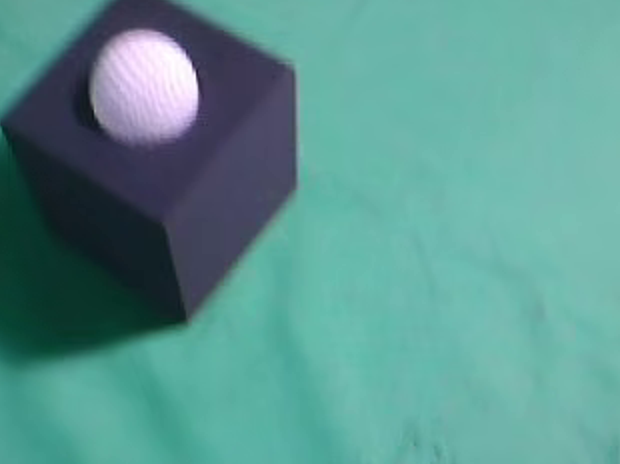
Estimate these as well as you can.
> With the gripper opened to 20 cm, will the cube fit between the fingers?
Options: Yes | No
Yes
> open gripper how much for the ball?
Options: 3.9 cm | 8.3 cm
3.9 cm
